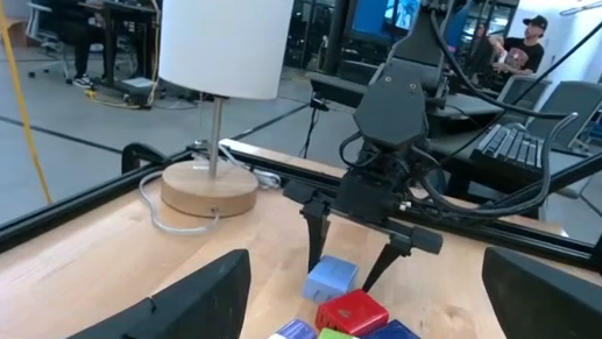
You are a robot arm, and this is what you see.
Quick one: fingertip distance to the pale blue block (mm)? About 297 mm.
i need the depth for the red charger at (354, 315)
[mm] About 352 mm.
